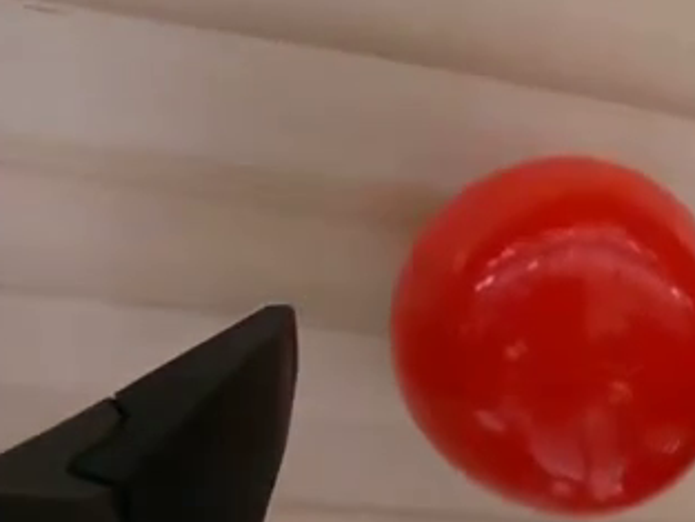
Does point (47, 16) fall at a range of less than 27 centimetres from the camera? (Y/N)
Y
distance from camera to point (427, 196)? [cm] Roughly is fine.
I'd estimate 14 centimetres.
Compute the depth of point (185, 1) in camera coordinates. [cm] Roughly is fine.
Estimated at 13 centimetres.
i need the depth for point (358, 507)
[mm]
It's about 150 millimetres away.
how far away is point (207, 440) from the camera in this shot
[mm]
Maybe 79 millimetres.
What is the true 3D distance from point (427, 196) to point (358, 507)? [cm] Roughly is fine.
About 7 centimetres.
